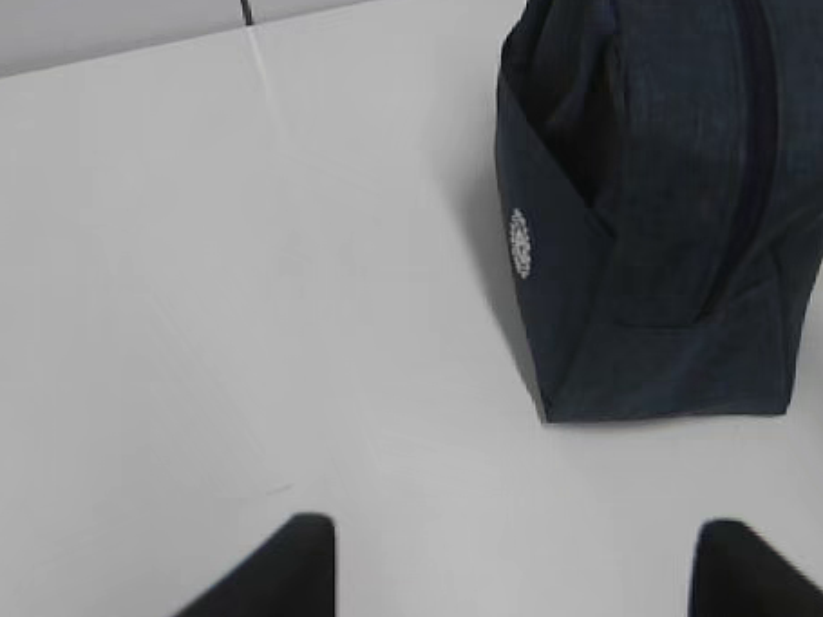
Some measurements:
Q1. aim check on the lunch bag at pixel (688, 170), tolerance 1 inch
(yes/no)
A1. No

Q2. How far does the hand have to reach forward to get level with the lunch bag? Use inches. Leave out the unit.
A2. 8.9

